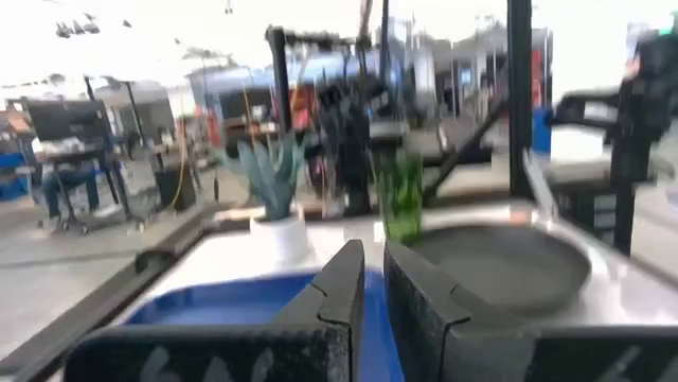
[request] Is the spot at (598, 258) out past 30 centimetres from the camera? True or false?
[reply] true
[request] Please report the distance between the lens and the spot at (257, 99). Round it. Say it as you would aloud.
[reply] five hundred two centimetres
[request] which of the spot at (548, 219) and the spot at (113, 106) does the camera see from farther away
[reply] the spot at (113, 106)
[request] At what distance from the camera does the spot at (287, 211) appear? Round it. Say it as you would aloud.
[reply] sixty-four centimetres
[request] How far back from the lens is the spot at (112, 100)? Round it. Say it as you would aloud.
[reply] four hundred seventy-five centimetres
[request] The spot at (173, 220) — depth? Round it. Say it as you would aloud.
[reply] four hundred thirty-five centimetres
